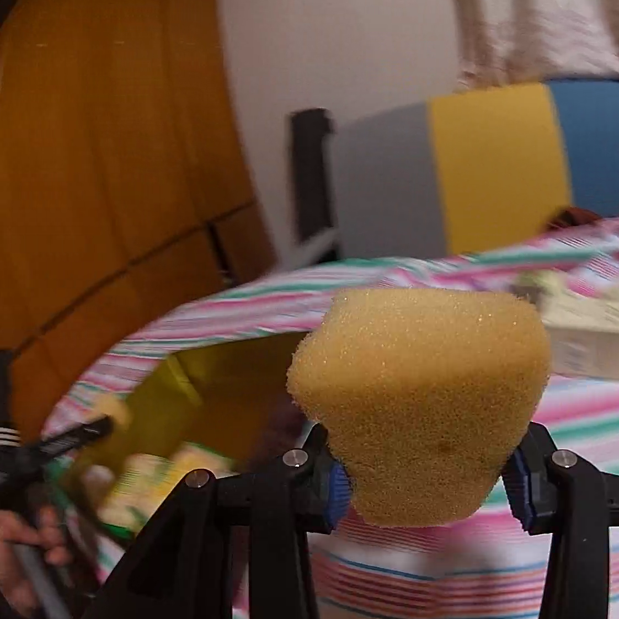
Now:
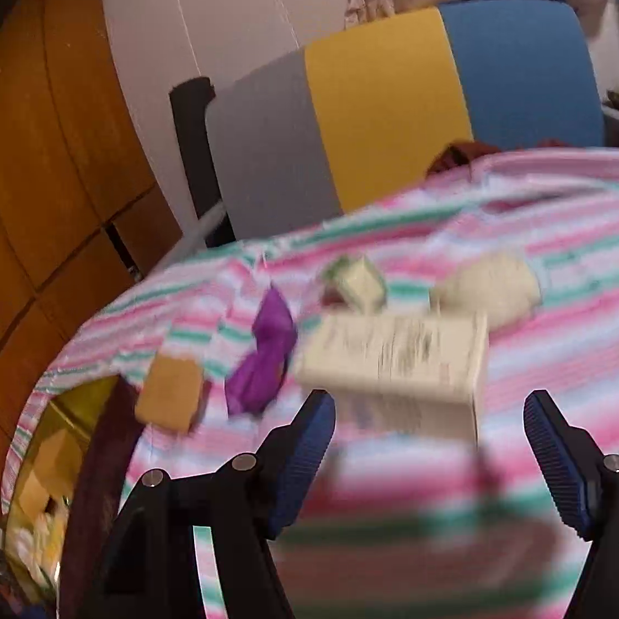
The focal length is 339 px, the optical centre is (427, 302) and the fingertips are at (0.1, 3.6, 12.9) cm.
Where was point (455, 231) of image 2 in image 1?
[595, 269]
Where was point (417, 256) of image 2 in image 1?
[575, 282]
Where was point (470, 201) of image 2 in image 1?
[602, 249]
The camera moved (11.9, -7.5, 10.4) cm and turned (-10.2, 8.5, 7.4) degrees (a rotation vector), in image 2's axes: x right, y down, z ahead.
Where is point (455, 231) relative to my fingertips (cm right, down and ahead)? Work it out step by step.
Same point in image 1: (595, 269)
Lens distortion: too large to triangulate
Estimated depth ≈ 30.2 cm
Right of the camera = (x - centre x) * depth / focal length = (455 - 427) * 30.2 / 339 = 2.5 cm
Down from the camera = (y - centre y) * depth / focal length = (231 - 302) * 30.2 / 339 = -6.3 cm
Offset = (right, down, depth) - fingertips = (2.5, -6.3, 30.2) - (0.1, 3.6, 12.9) = (2.4, -9.9, 17.3) cm
Between the fingers? no
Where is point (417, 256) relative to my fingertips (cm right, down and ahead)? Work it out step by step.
Same point in image 1: (575, 282)
Lens distortion: too large to triangulate
Estimated depth ≈ 28.2 cm
Right of the camera = (x - centre x) * depth / focal length = (417 - 427) * 28.2 / 339 = -0.8 cm
Down from the camera = (y - centre y) * depth / focal length = (256 - 302) * 28.2 / 339 = -3.8 cm
Offset = (right, down, depth) - fingertips = (-0.8, -3.8, 28.2) - (0.1, 3.6, 12.9) = (-0.9, -7.4, 15.3) cm
Between the fingers? no
